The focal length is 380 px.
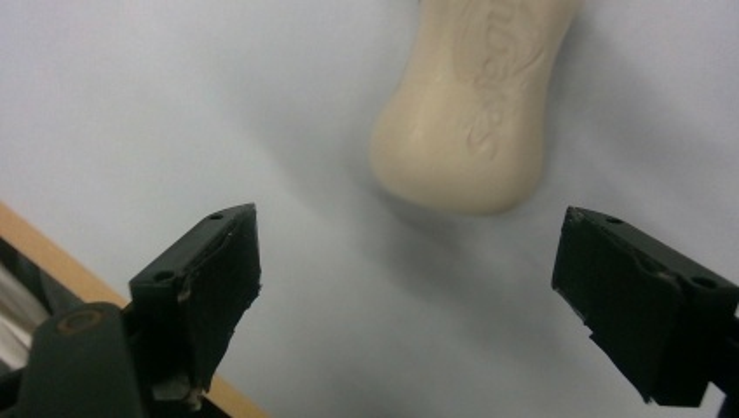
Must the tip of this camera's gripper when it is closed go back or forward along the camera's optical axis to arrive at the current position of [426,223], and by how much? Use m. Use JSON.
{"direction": "forward", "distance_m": 0.029}

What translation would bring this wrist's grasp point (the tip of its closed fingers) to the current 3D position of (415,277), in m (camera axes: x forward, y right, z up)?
(0.034, 0.009, -0.020)

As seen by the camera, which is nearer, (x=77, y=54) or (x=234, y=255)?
(x=234, y=255)

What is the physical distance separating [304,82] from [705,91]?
0.441 feet

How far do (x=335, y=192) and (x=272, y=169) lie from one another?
0.082 ft

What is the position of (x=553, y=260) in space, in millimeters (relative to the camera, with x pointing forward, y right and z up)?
(140, 69, -19)

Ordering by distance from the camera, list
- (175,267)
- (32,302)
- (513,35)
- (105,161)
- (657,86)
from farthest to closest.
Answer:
(32,302)
(105,161)
(657,86)
(513,35)
(175,267)

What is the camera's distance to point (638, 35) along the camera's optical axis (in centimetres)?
12.3

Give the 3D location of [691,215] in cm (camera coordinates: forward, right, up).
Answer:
(13.3, 11.4, -0.2)

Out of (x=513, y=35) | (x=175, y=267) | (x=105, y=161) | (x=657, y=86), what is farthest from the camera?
(x=105, y=161)

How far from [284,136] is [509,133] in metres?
0.078

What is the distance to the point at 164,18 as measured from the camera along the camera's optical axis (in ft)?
0.437

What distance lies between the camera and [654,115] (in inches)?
5.01

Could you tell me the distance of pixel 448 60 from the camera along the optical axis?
101 mm

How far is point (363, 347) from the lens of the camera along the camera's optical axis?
0.155m

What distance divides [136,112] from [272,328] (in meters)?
0.099

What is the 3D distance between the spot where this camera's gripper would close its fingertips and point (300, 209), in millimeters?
47

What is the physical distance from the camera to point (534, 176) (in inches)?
4.26

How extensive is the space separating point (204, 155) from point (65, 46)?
0.064 m

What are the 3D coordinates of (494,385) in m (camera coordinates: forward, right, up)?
(0.154, 0.051, -0.072)

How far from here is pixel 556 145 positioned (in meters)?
0.132

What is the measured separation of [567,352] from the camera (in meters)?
0.148

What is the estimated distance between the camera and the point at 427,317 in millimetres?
150

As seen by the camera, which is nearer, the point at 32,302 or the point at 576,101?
the point at 576,101

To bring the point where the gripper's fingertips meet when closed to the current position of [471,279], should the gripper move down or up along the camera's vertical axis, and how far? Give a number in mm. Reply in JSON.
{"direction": "down", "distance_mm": 21}

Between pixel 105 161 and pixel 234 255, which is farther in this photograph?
pixel 105 161

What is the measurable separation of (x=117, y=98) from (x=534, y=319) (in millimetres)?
179
